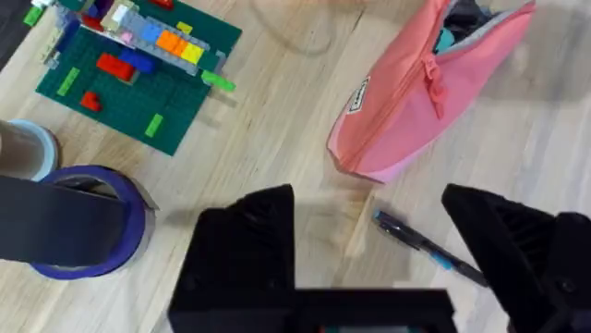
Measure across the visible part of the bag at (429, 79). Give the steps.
Actual span ≈ 9.6 cm
Endpoints: (388, 46), (466, 108)
Apparent span = √((466 − 388)² + (108 − 46)²) = 100 px
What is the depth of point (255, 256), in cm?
11.2
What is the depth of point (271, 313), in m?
0.092
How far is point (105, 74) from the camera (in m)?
0.356
